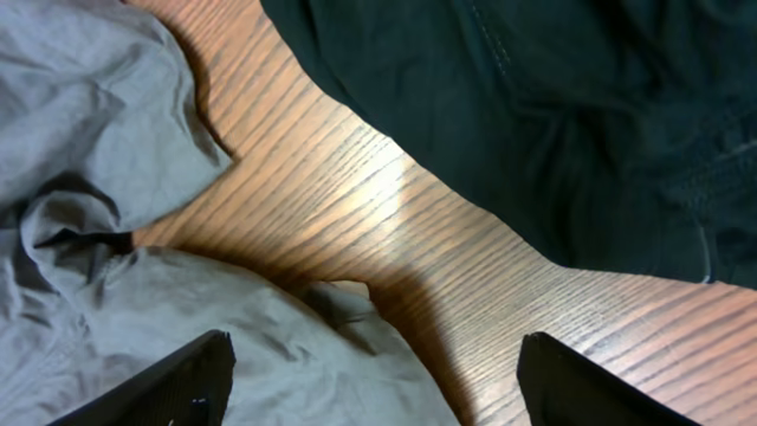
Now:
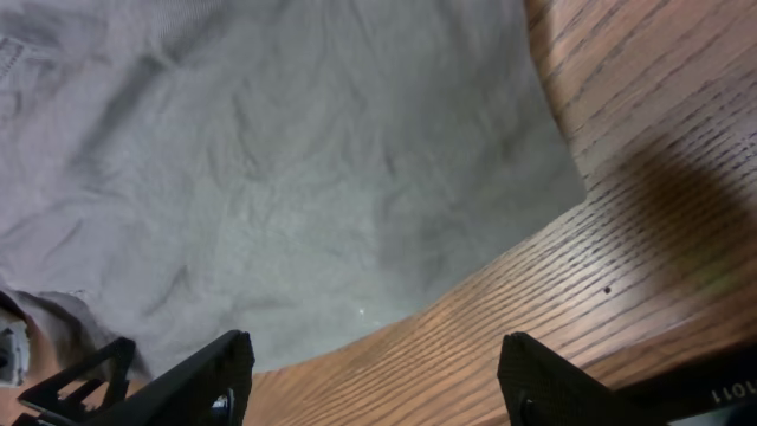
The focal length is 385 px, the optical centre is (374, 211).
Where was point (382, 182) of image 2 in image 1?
out of view
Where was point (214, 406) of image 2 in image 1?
on the gripper
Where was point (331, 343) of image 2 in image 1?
out of view
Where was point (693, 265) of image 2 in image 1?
out of view
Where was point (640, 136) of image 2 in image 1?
out of view
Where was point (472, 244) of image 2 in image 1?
out of view
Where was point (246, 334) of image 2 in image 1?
on the gripper
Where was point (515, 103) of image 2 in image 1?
out of view
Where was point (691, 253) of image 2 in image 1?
out of view
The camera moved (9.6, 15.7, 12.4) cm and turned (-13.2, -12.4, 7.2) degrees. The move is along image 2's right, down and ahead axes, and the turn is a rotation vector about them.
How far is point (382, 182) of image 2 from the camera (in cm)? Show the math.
In image 1: out of view, so can't triangulate
Depth ~ 19.4 cm
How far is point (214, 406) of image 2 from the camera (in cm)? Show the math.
In image 1: it moves with the camera, so can't triangulate
Depth ~ 7.8 cm
